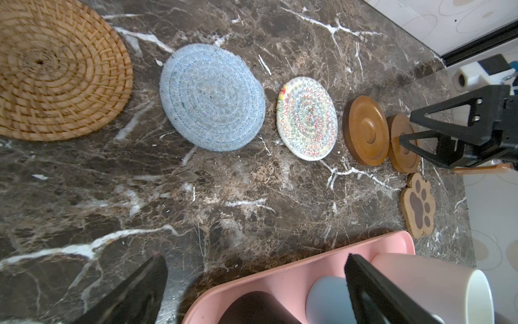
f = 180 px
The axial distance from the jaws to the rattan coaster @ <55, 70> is 86 mm.
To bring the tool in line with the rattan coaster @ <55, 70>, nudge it left.
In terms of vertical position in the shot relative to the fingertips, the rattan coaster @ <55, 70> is further up.
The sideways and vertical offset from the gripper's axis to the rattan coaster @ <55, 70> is 144 mm left and 85 mm up.
